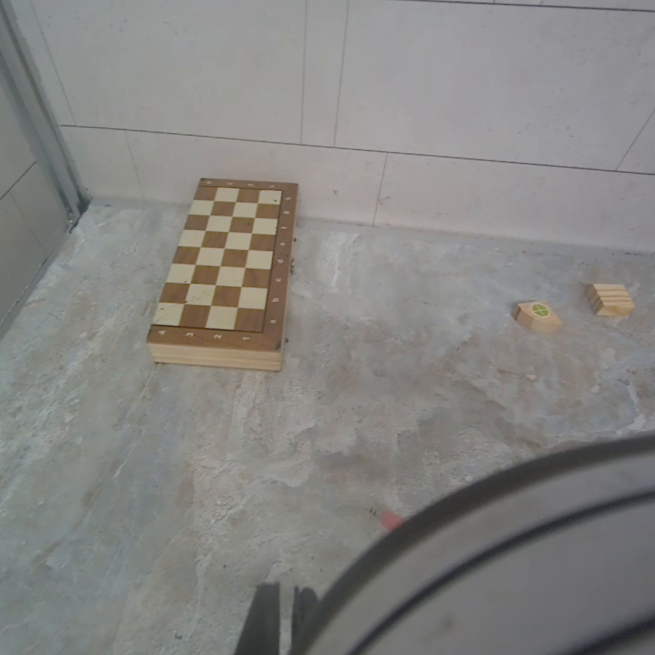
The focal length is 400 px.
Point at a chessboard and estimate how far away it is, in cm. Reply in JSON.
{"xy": [220, 311], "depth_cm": 37.5}
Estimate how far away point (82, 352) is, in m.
0.389
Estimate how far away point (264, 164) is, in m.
0.482
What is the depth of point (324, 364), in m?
0.379
